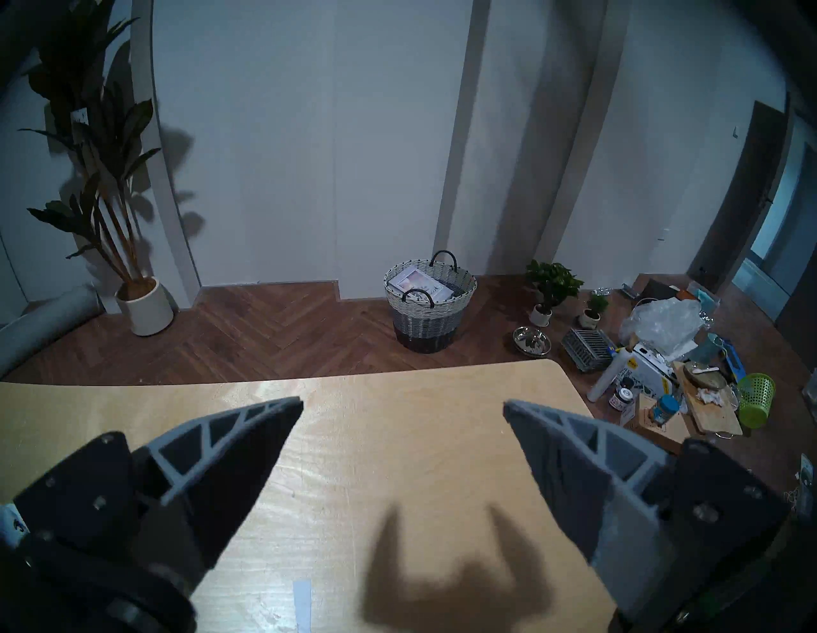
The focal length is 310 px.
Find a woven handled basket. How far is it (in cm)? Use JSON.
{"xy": [426, 324], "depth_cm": 131.4}
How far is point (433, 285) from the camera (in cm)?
135.9
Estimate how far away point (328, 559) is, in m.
0.242
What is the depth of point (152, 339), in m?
1.330
